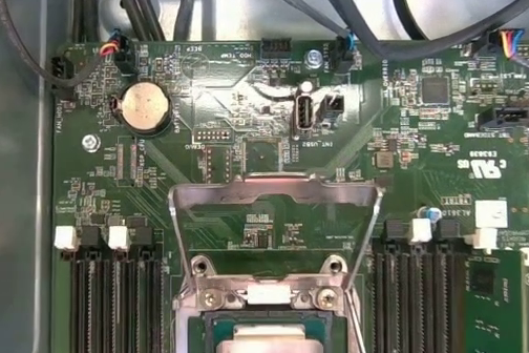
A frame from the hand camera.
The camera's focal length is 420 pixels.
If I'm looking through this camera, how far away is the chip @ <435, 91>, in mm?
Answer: The camera is 175 millimetres from the chip @ <435, 91>.
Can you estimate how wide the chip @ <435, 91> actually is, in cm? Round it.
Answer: Something like 1 centimetre.
